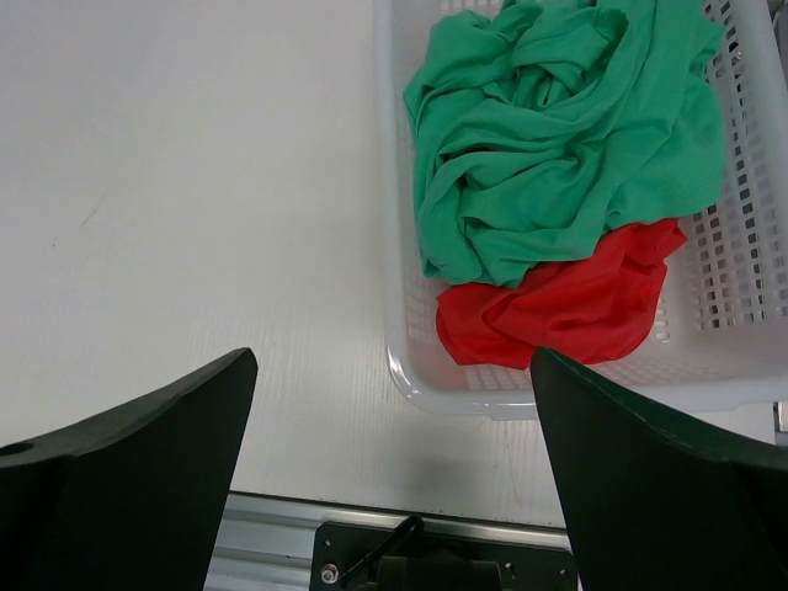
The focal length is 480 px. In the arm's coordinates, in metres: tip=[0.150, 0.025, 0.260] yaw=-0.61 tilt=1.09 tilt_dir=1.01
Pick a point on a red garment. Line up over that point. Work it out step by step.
Red garment: pixel (589, 308)
Spot straight below the gripper: (415, 381)
Offset right in the image ≈ 0.120 m
Offset up in the image ≈ 0.052 m
Image right, in the arm's axes = (cos(yaw), sin(yaw)) = (cos(-0.61), sin(-0.61)) = (0.820, -0.573)
Image up, in the arm's axes = (-sin(yaw), cos(yaw)) = (0.573, 0.820)
Move = offset right × image right + offset up × image up = 0.120 × (0.820, -0.573) + 0.052 × (0.573, 0.820) = (0.128, -0.026) m
Target = tip + move = (0.150, 0.025) + (0.128, -0.026) = (0.278, -0.001) m
Length of the move = √(0.128² + (-0.026)²) = 0.131 m
Lined up already (within 0.02 m)? 0.131 ≥ 0.02, so no
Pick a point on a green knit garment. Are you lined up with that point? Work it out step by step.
Green knit garment: pixel (564, 116)
Spot straight below the gripper: (415, 381)
Offset right in the image ≈ 0.095 m
Offset up in the image ≈ 0.161 m
Image right, in the arm's axes = (cos(yaw), sin(yaw)) = (cos(-0.61), sin(-0.61)) = (0.820, -0.573)
Image up, in the arm's axes = (-sin(yaw), cos(yaw)) = (0.573, 0.820)
Move = offset right × image right + offset up × image up = 0.095 × (0.820, -0.573) + 0.161 × (0.573, 0.820) = (0.170, 0.078) m
Target = tip + move = (0.150, 0.025) + (0.170, 0.078) = (0.320, 0.103) m
Length of the move = √(0.170² + 0.078²) = 0.187 m
Lined up (within 0.02 m)? 0.187 ≥ 0.02, so no
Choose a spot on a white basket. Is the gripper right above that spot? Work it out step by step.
White basket: pixel (715, 350)
Spot straight below the gripper: (415, 381)
Offset right in the image ≈ 0.207 m
Offset up in the image ≈ 0.023 m
Image right, in the arm's axes = (cos(yaw), sin(yaw)) = (cos(-0.61), sin(-0.61)) = (0.820, -0.573)
Image up, in the arm's axes = (-sin(yaw), cos(yaw)) = (0.573, 0.820)
Move = offset right × image right + offset up × image up = 0.207 × (0.820, -0.573) + 0.023 × (0.573, 0.820) = (0.183, -0.100) m
Target = tip + move = (0.150, 0.025) + (0.183, -0.100) = (0.333, -0.075) m
Length of the move = √(0.183² + (-0.100)²) = 0.209 m
Lined up (within 0.02 m)? 0.209 ≥ 0.02, so no
